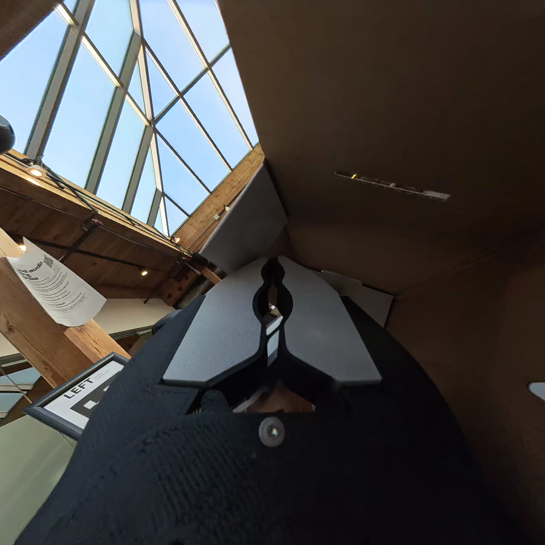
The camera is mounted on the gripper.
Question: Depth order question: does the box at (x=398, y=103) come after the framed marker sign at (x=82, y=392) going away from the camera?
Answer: nope

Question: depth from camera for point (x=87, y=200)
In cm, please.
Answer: 279.0

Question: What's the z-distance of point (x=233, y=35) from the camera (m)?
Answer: 0.063

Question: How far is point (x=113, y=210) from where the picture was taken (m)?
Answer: 3.304

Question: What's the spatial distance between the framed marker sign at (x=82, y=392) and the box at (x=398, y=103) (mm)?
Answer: 843

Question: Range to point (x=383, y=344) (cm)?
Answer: 7.4

